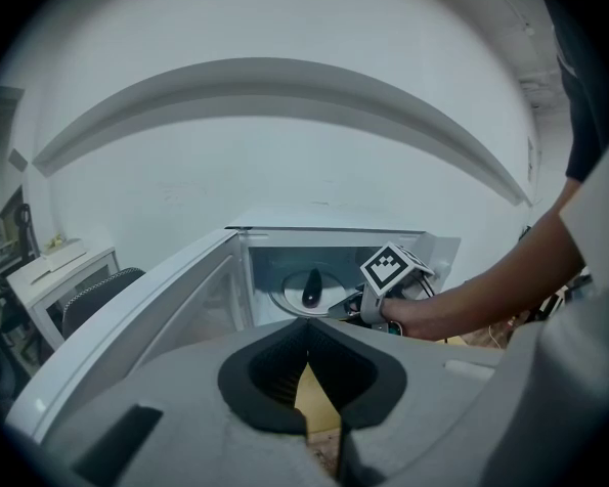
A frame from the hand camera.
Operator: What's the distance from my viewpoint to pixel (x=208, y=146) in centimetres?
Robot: 51.7
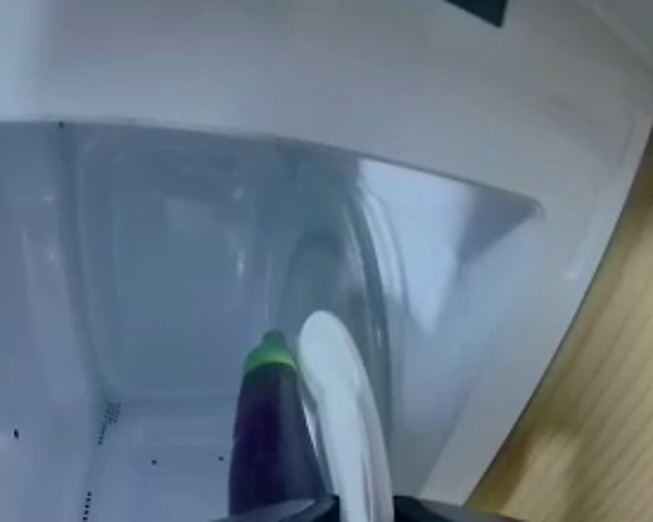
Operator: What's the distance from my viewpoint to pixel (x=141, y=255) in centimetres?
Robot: 29.3
